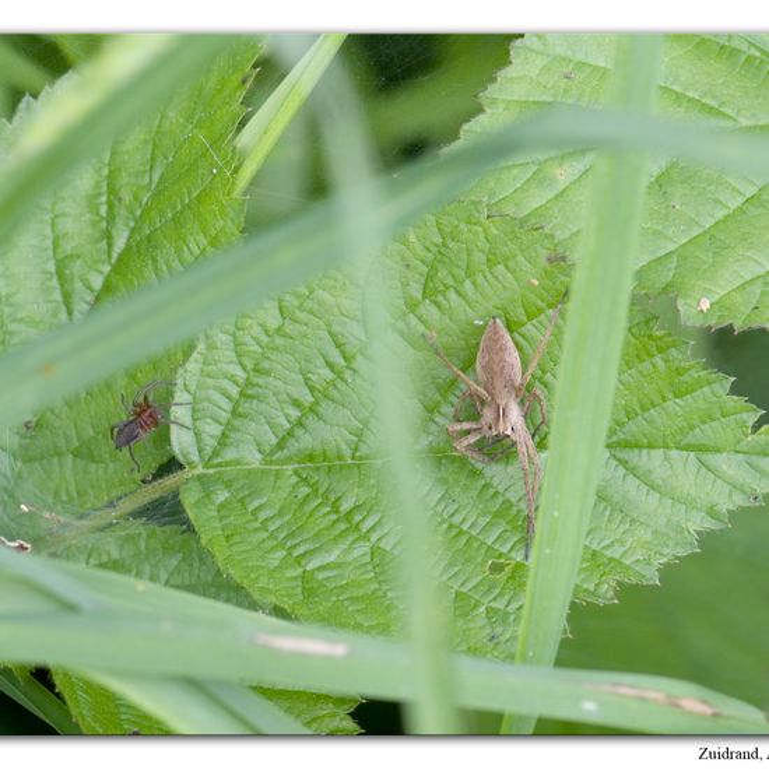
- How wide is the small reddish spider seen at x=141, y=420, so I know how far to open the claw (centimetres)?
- 0.9 cm or so.
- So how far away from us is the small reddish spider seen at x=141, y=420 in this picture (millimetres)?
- The small reddish spider seen at x=141, y=420 sits about 171 mm away.
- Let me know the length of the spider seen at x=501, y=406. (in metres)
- It's 0.028 m long.
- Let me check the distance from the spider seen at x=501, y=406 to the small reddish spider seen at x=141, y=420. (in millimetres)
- My estimate is 43 mm.
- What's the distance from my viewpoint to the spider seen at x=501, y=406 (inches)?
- Looks like 6.4 in.
